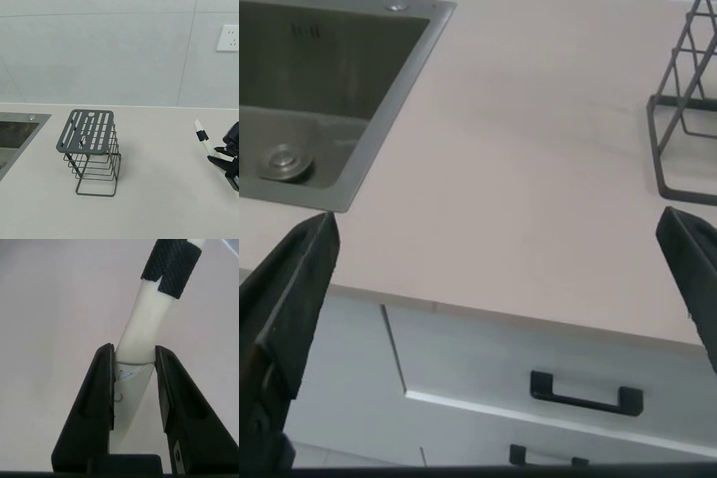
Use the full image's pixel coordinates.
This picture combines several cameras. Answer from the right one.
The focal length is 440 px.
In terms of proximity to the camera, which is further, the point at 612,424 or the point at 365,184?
the point at 612,424

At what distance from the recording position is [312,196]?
36.7 centimetres

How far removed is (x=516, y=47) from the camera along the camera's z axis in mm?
541

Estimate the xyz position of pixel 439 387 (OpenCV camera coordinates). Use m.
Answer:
(-0.043, 0.166, 0.482)

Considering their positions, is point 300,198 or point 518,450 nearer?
point 300,198

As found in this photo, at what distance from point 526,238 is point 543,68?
25.9 centimetres

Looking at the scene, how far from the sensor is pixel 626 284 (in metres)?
0.330

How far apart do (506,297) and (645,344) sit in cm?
10.3

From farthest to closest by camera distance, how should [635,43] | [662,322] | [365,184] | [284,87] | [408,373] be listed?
1. [284,87]
2. [635,43]
3. [408,373]
4. [365,184]
5. [662,322]

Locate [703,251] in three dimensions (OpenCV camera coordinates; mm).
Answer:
(55, 3, 107)

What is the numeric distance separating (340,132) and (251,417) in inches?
27.85

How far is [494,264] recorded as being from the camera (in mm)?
334

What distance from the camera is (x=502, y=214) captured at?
0.367 metres

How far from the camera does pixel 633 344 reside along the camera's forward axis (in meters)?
0.309

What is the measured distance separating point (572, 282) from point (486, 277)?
0.065 m

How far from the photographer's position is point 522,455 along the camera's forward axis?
59.8cm

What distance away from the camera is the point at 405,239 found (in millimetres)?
344
